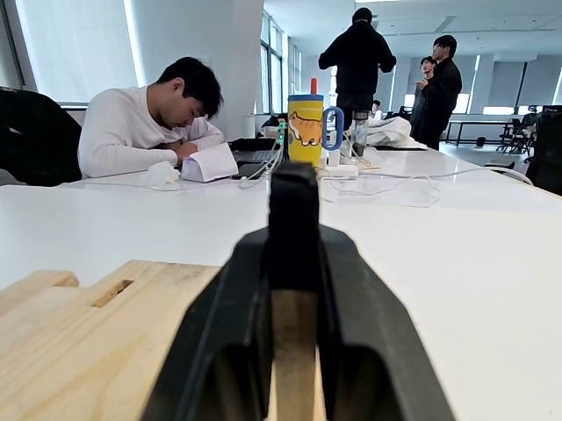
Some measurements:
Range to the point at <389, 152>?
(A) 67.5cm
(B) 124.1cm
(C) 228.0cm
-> (B)
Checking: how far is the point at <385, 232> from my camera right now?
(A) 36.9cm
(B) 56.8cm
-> (A)
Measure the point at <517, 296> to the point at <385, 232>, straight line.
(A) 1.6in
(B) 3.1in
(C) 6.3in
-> (C)
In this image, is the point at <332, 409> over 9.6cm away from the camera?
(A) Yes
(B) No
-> (B)
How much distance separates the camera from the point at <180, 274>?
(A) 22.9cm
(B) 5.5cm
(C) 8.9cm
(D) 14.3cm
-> (A)
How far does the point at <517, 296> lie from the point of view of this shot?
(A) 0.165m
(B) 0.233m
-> (B)
